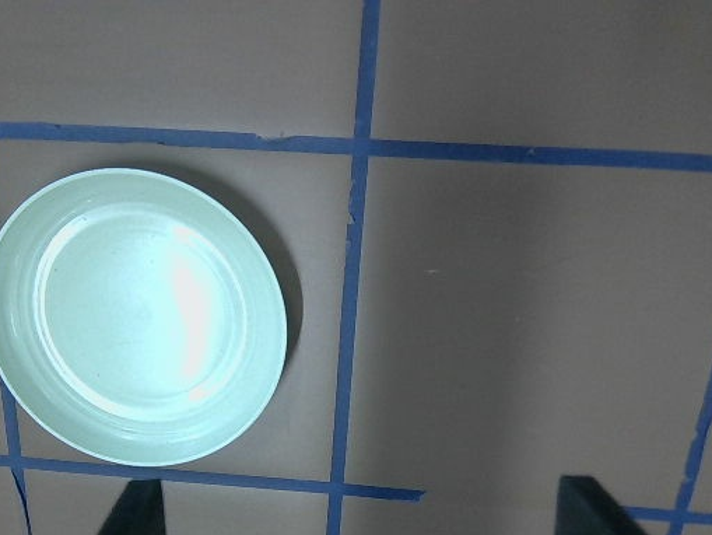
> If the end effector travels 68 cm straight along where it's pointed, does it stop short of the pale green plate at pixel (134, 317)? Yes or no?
No
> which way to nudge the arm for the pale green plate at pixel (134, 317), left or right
Left, I think.
